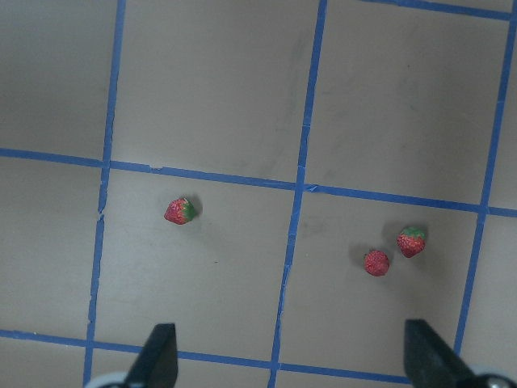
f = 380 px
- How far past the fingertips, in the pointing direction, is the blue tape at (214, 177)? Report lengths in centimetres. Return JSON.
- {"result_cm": 31.5}
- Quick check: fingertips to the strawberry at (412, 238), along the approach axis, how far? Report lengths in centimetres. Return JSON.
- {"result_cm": 29.2}
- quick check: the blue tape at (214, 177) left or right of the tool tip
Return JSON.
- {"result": "left"}
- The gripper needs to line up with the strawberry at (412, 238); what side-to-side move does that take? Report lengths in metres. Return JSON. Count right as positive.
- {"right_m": 0.169}
